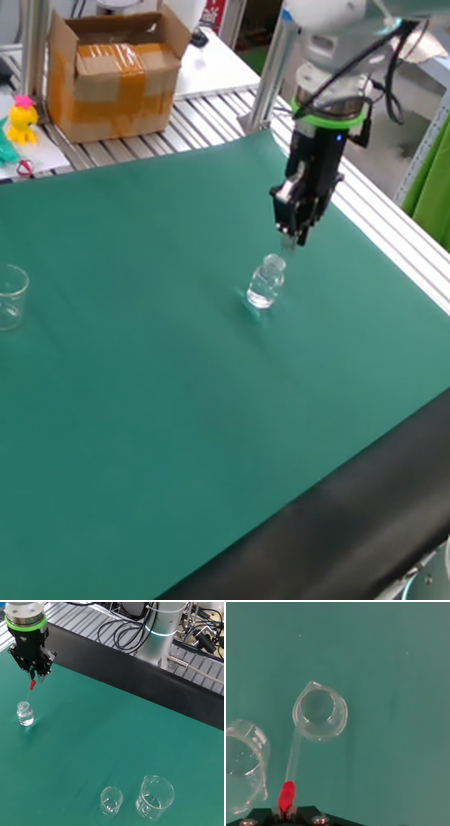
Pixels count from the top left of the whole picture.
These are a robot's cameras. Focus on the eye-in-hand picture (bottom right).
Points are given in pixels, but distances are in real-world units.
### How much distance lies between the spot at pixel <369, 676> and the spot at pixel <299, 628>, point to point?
Around 0.10 metres.

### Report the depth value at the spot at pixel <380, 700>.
Around 0.52 metres.

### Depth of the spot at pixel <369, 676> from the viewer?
Around 0.51 metres.

